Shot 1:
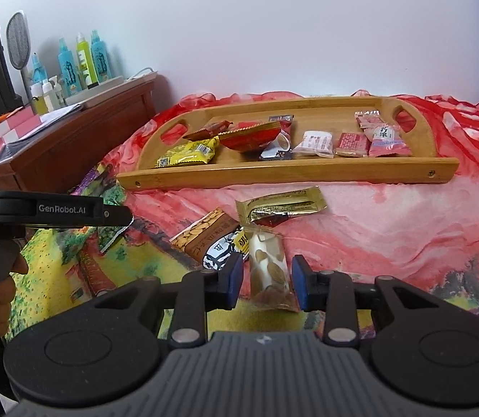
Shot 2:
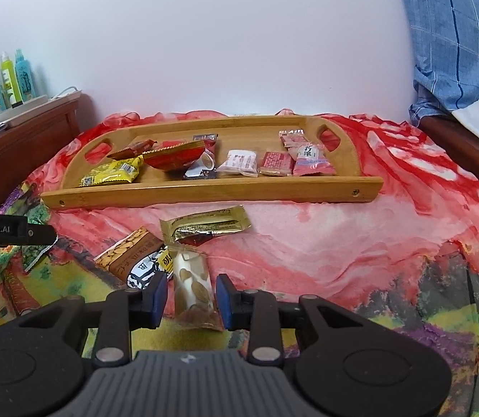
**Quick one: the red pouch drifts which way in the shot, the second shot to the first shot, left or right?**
right

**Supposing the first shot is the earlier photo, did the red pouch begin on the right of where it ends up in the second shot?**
yes

